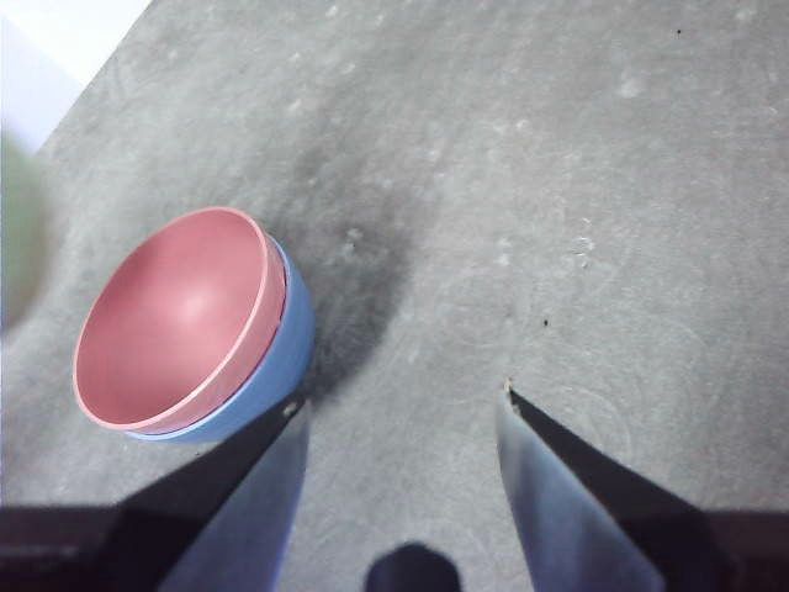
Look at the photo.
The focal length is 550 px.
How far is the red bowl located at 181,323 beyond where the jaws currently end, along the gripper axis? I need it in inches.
It's 10.1in.
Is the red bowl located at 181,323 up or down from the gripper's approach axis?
Move the gripper down.
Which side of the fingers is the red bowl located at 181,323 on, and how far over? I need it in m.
0.162m left or so.
